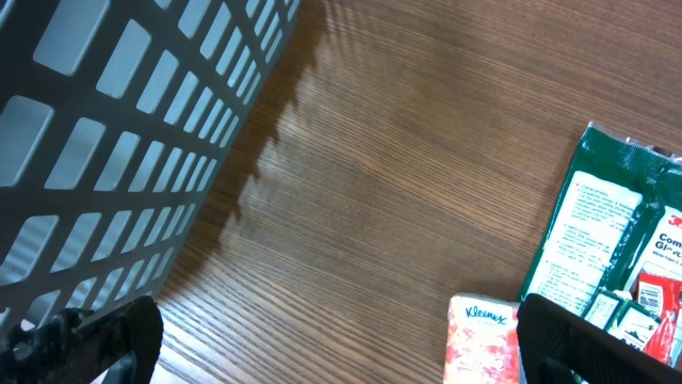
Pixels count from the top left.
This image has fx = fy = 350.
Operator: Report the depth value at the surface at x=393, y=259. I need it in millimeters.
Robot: Its depth is about 298 mm.
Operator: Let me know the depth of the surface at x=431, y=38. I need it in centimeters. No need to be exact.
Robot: It's about 31 cm away.
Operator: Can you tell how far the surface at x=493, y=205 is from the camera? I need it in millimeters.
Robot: It's about 297 mm away.
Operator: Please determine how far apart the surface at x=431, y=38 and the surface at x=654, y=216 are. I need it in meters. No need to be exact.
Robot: Around 0.23 m.
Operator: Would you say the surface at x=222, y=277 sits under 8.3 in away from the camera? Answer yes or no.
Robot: no
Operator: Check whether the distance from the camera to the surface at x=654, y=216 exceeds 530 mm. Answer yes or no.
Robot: no
